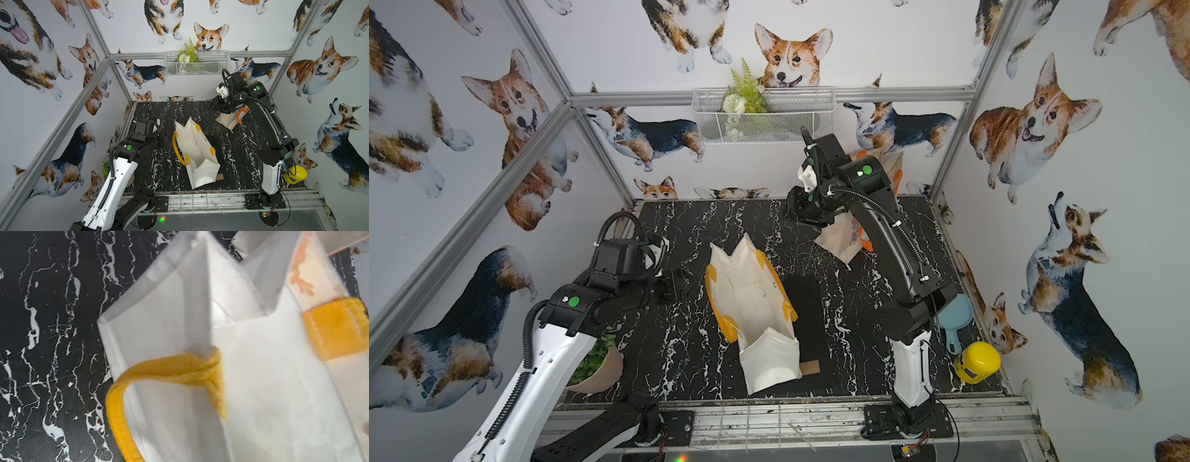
Of pixel (311,326) and pixel (1,267), the more distant from the viewpoint is pixel (1,267).
Checking pixel (115,263) against pixel (279,338), the farther from the camera turns out to be pixel (115,263).
Pixel (4,248) appears at a camera distance of 27.5 centimetres.
Measured from the camera, pixel (357,343) is 19.1 centimetres away.
The distance from the camera to pixel (61,396) is 28.9 centimetres.
